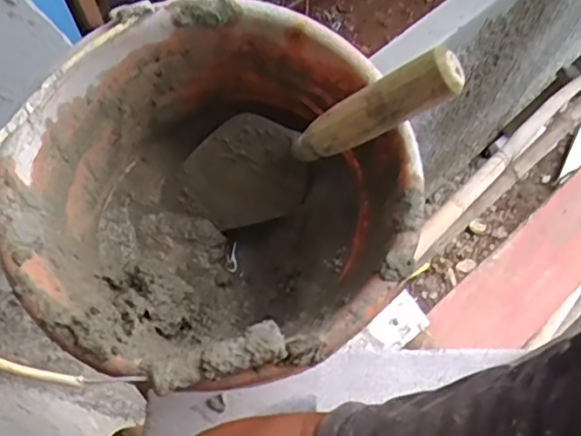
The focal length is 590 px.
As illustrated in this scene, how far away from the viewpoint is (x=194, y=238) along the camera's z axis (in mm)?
527

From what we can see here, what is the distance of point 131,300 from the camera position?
0.46 m

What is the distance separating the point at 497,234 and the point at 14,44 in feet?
8.00

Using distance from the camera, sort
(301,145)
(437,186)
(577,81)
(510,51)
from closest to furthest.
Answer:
(301,145) → (510,51) → (577,81) → (437,186)

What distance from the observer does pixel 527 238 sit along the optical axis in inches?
26.58

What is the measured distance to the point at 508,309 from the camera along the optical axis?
2.162ft

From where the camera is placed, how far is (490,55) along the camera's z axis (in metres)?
1.79

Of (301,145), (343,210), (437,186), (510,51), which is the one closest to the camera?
(301,145)

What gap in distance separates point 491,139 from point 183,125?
8.084 ft

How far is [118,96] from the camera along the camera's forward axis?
0.46 meters

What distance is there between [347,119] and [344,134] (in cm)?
1.2

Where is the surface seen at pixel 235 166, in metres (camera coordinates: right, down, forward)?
(-0.047, -0.044, 0.506)

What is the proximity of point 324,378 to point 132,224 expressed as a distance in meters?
0.21

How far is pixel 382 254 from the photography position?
1.316 ft

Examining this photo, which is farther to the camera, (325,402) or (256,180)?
(256,180)

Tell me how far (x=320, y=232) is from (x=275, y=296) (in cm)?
6.7

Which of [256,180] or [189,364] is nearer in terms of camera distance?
[189,364]

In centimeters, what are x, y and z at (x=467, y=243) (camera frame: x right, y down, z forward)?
(77.4, 11.2, 259.4)

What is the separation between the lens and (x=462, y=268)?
2602mm

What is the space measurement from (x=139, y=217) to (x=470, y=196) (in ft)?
3.11

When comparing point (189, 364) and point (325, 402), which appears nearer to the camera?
point (189, 364)

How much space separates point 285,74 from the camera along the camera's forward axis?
1.582ft

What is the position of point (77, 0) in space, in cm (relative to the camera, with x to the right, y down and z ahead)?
(-85.2, -87.1, 237.2)
